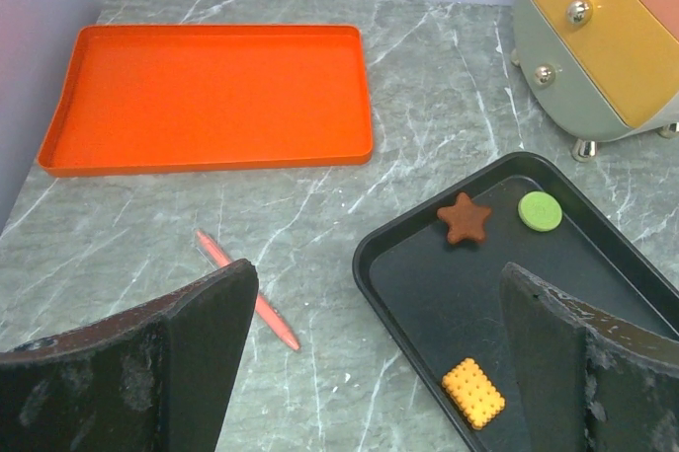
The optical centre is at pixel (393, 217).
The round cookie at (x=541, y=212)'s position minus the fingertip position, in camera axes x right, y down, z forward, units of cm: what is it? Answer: (15.6, -2.3, 28.1)
